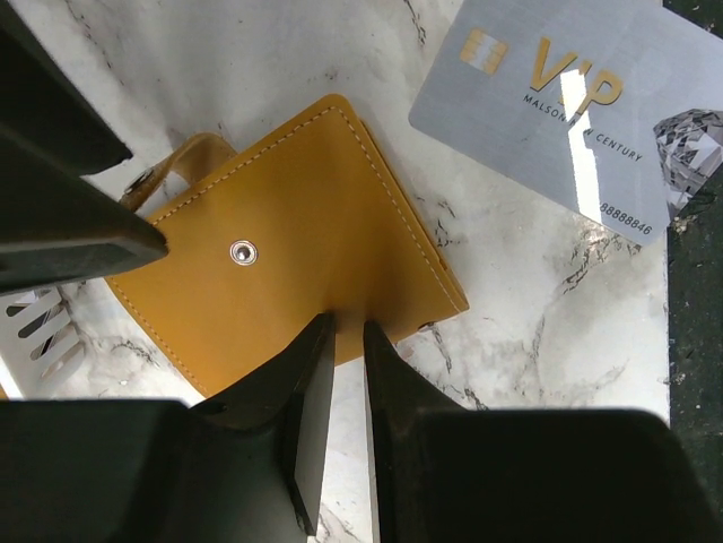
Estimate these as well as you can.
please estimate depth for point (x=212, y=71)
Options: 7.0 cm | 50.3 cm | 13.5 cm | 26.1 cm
13.5 cm
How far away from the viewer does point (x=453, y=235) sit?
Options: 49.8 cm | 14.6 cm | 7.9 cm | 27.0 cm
14.6 cm
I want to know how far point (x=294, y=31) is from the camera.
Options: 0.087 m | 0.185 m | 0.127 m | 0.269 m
0.127 m
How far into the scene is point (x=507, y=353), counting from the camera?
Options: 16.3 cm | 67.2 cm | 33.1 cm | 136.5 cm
16.3 cm
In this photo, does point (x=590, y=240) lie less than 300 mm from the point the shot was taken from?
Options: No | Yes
Yes
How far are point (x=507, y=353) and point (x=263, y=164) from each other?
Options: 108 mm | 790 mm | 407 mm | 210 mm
108 mm
